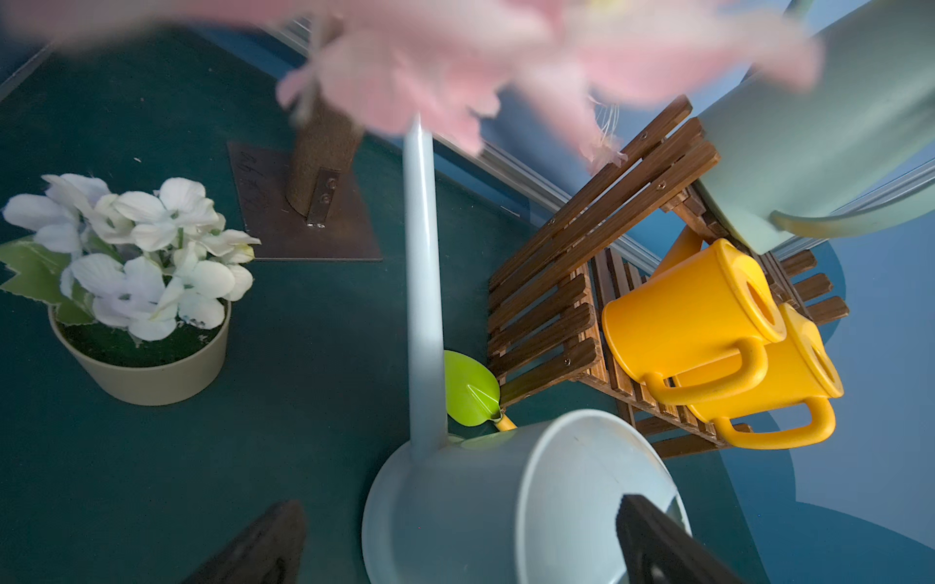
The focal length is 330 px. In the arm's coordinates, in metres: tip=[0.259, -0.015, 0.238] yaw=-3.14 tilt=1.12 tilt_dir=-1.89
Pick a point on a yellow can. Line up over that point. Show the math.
Yellow can: at (800, 380)
Spot straight below the gripper: (304, 511)
Offset right in the picture ~ 0.368 m
Offset up in the picture ~ 0.097 m
Picture right, in the arm's axes = (cos(yaw), sin(yaw)) = (cos(-3.14), sin(-3.14)) = (-1.000, -0.002)
Picture up, in the arm's axes = (-sin(yaw), cos(yaw)) = (0.002, -1.000)
Move = offset right * picture right + offset up * picture up = 0.368 * (-1.000, -0.002) + 0.097 * (0.002, -1.000) = (-0.368, -0.098) m
Goal = tip + move = (0.259, -0.015) + (-0.368, -0.098) = (-0.109, -0.113) m
Length of the move = sqrt((-0.368)**2 + (-0.098)**2) = 0.381 m
Already lined up (within 0.02 m)? 0.381 >= 0.02, so no
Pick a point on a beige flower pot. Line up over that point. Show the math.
Beige flower pot: at (167, 384)
Spot straight below the gripper: (304, 511)
Offset right in the picture ~ -0.106 m
Offset up in the picture ~ 0.063 m
Picture right, in the arm's axes = (cos(yaw), sin(yaw)) = (cos(-3.14), sin(-3.14)) = (-1.000, -0.002)
Picture up, in the arm's axes = (-sin(yaw), cos(yaw)) = (0.002, -1.000)
Move = offset right * picture right + offset up * picture up = -0.106 * (-1.000, -0.002) + 0.063 * (0.002, -1.000) = (0.106, -0.063) m
Goal = tip + move = (0.259, -0.015) + (0.106, -0.063) = (0.365, -0.078) m
Length of the move = sqrt(0.106**2 + (-0.063)**2) = 0.123 m
Already lined up (within 0.02 m)? 0.123 >= 0.02, so no
